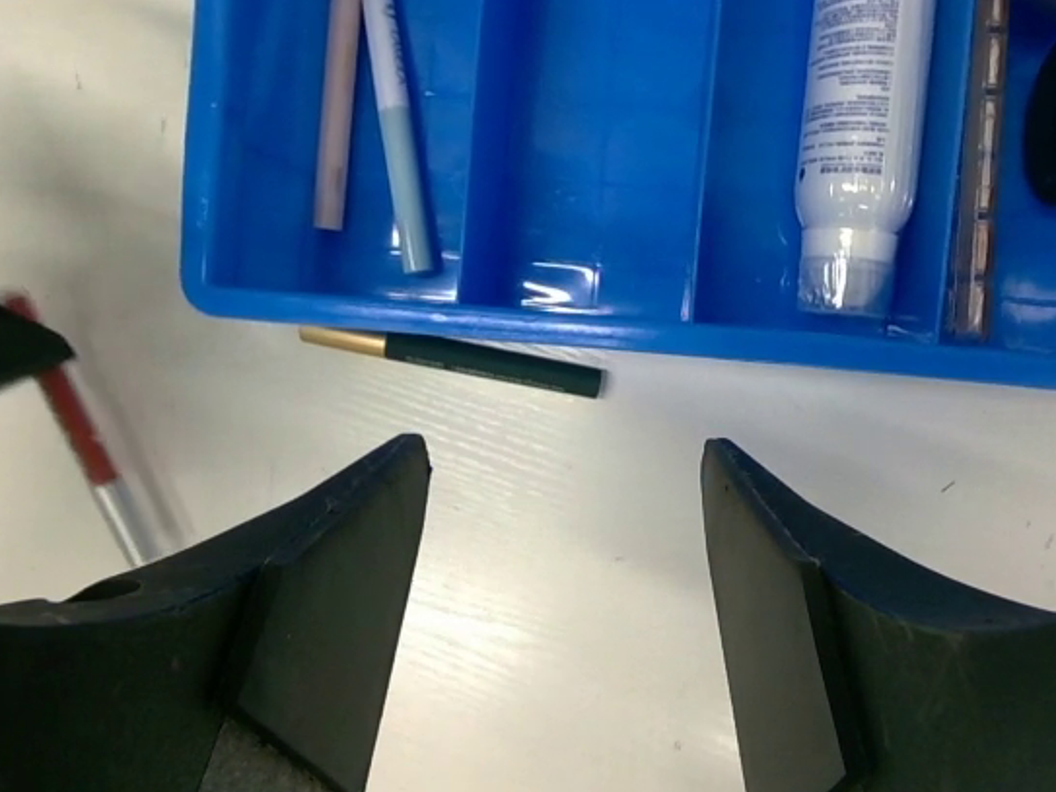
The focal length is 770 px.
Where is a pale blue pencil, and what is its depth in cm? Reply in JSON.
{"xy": [395, 117], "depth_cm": 31.4}
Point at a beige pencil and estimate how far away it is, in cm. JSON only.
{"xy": [341, 71], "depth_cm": 31.5}
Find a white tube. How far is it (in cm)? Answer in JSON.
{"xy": [866, 71], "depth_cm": 26.4}
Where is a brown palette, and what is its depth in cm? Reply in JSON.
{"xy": [983, 146], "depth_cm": 25.4}
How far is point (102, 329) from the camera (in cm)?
34.7
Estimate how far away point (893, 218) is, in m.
0.27
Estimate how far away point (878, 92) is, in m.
0.26
